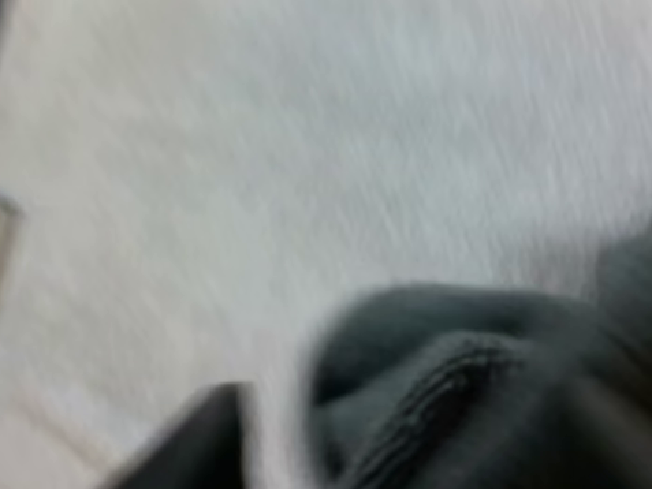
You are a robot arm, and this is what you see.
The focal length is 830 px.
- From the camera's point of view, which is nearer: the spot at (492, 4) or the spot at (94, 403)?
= spot at (492, 4)
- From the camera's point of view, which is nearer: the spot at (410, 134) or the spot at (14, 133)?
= spot at (410, 134)
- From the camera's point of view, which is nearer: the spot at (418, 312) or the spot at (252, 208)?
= spot at (418, 312)
